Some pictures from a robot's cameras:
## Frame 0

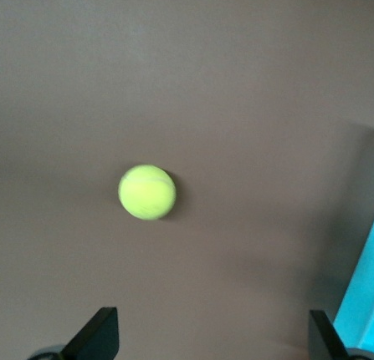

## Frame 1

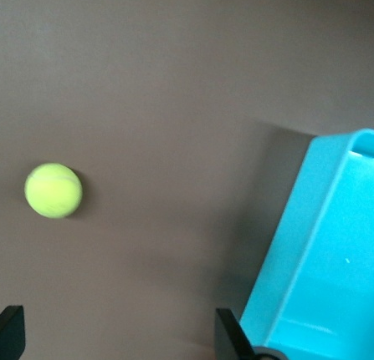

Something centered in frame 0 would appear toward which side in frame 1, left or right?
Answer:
left
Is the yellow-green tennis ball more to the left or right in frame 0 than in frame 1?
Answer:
right
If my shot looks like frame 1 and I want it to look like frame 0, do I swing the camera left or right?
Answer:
left
